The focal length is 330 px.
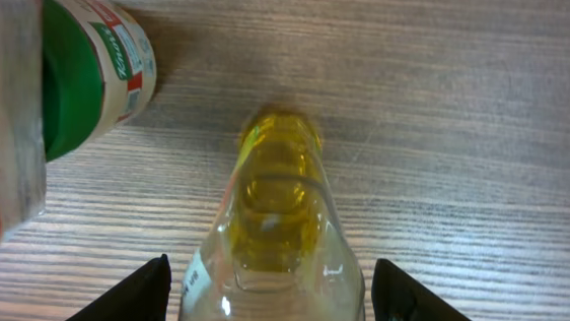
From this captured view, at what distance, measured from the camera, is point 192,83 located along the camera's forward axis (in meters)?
0.180

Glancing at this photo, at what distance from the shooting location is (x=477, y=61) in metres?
0.176

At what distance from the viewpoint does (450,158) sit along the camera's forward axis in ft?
0.641

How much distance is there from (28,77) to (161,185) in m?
0.121

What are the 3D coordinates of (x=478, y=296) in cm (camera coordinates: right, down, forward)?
(13.2, 9.3, 23.1)

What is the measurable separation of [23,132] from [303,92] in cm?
12.8

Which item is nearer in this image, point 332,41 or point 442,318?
point 442,318

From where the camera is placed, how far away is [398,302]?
7.8 centimetres

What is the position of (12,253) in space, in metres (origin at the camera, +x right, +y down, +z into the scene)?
(-0.191, 0.065, 0.221)

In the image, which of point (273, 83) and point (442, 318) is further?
point (273, 83)

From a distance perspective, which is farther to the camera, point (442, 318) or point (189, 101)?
point (189, 101)

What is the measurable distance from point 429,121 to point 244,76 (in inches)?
4.18

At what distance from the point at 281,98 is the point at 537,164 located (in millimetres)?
154

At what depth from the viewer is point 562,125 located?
0.618 feet

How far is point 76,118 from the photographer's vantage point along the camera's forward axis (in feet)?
0.356

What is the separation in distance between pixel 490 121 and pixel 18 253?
315 millimetres

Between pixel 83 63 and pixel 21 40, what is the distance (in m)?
0.026

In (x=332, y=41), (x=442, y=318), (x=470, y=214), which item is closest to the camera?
(x=442, y=318)

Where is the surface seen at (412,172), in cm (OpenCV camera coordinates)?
(7.5, 0.7, 19.8)

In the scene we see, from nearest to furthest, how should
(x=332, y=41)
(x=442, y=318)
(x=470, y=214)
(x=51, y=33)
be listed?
(x=442, y=318) < (x=51, y=33) < (x=332, y=41) < (x=470, y=214)

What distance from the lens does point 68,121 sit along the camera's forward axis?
10.5 centimetres

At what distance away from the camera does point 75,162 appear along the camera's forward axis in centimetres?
19.7

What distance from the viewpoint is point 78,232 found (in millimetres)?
215
